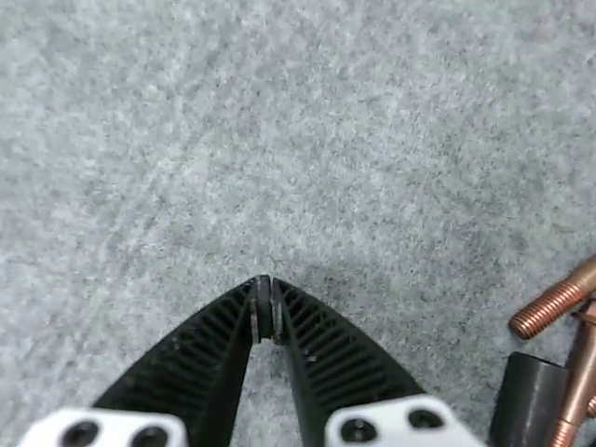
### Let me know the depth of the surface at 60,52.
14.8 cm

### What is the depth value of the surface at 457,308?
15.5 cm

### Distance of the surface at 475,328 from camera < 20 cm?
Yes

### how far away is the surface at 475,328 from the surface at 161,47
15.1 cm

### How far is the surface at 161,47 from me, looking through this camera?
14.7 cm

